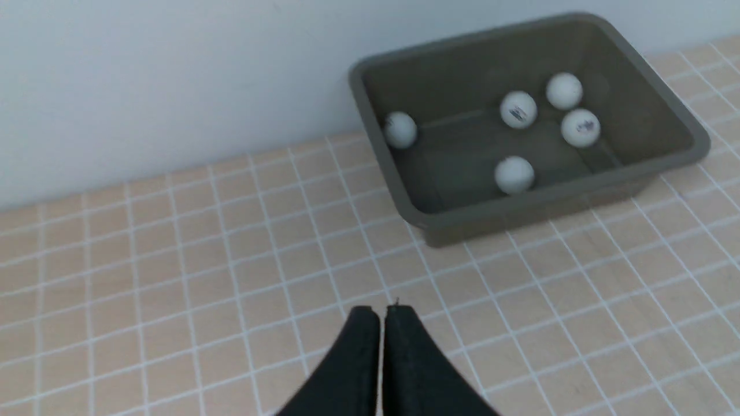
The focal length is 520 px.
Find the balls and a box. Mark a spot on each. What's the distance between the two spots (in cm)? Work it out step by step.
Balls: pixel (514, 174), depth ≈ 54.1 cm
Box: pixel (681, 130), depth ≈ 50.5 cm
Offset in the image plane ≈ 15.6 cm
Depth offset = 54.1 - 50.5 = 3.6 cm
Total distance = √(offset in the image plane² + depth offset²) = √(15.6² + 3.6²) = 16.0 cm
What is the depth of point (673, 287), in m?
0.508
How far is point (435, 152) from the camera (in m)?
0.612
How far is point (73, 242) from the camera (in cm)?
56.3
